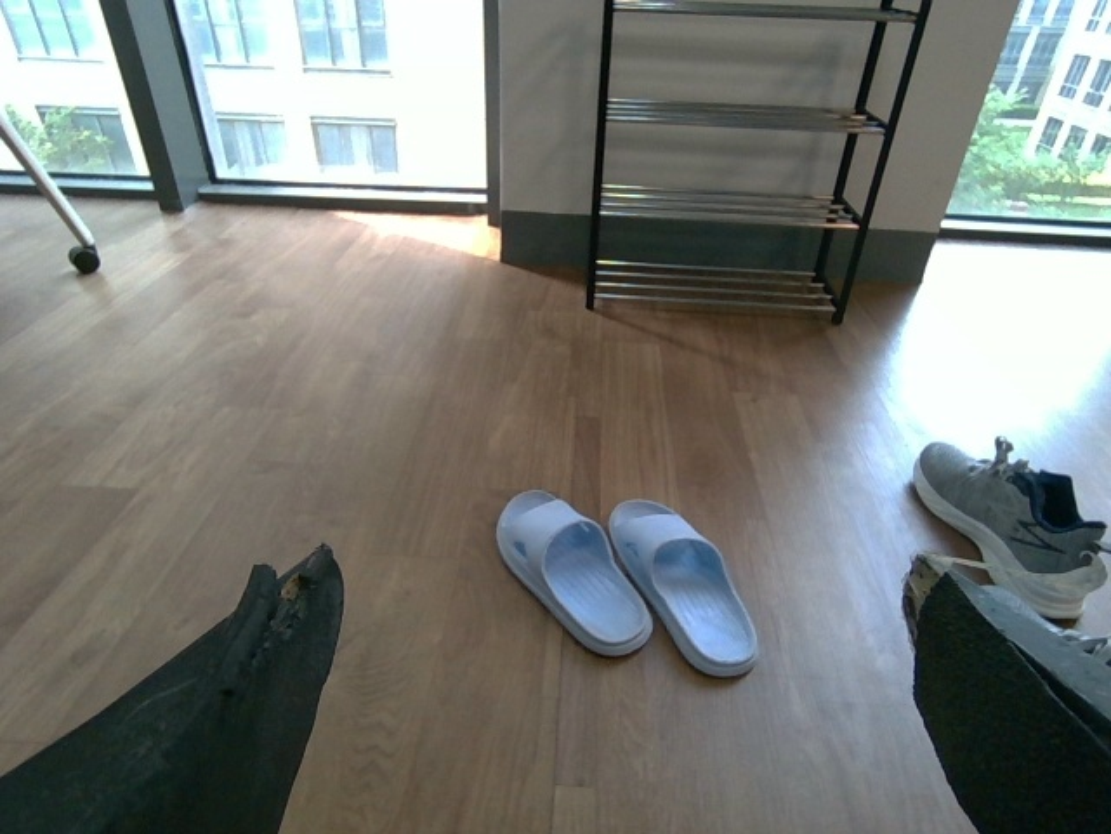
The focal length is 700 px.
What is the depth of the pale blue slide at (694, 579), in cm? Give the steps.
Real size ≈ 9.4 cm
Edge pixels: (655, 607), (723, 561)
Size in the image = √((723 - 655)² + (607 - 561)²) = 82 px
Distance from the camera = focal length × real size / size in the image = 700 × 9.4 / 82 = 80.2 cm
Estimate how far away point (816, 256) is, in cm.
154.0
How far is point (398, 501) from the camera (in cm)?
88.1
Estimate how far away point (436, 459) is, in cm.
95.3
